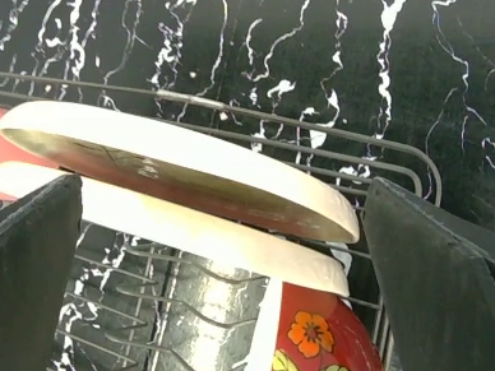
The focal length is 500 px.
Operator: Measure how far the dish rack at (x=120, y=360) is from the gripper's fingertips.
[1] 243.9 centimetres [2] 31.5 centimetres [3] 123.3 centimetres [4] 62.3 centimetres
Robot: [2]
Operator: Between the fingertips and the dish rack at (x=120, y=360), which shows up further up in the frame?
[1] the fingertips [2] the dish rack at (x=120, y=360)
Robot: [1]
